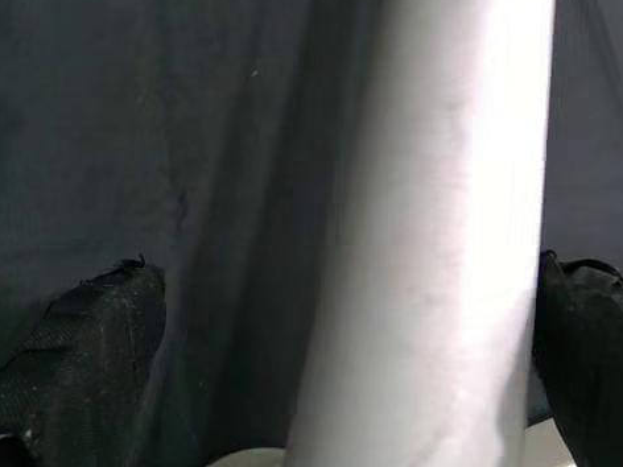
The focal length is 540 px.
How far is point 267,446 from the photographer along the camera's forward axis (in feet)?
0.452

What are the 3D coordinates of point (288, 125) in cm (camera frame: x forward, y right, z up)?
(16.2, -0.7, 3.3)

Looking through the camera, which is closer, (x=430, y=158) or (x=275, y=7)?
(x=430, y=158)

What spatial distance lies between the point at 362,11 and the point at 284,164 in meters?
0.067

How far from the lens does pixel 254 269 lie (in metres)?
0.148

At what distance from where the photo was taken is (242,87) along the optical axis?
0.521ft

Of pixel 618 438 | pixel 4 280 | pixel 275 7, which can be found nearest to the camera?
pixel 618 438

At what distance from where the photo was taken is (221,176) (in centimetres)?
15.0

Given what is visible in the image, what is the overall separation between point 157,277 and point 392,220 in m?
0.045

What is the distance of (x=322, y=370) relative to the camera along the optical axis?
8.4 cm

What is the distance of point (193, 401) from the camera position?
0.437 feet

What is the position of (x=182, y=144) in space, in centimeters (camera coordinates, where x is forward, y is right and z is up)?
(14.8, -3.6, 2.5)

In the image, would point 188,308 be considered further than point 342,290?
Yes

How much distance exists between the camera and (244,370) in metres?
0.140

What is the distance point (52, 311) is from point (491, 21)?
0.088 metres

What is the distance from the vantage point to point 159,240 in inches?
5.49

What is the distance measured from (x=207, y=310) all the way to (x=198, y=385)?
19 mm

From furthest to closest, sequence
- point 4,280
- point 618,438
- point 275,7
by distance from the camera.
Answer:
point 275,7, point 4,280, point 618,438

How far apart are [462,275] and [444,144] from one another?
0.022 meters

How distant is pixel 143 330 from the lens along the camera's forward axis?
90mm

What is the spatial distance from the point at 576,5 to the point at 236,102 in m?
0.164

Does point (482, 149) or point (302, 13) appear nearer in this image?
point (482, 149)

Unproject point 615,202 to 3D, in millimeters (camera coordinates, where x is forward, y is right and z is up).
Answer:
(210, 117, 12)
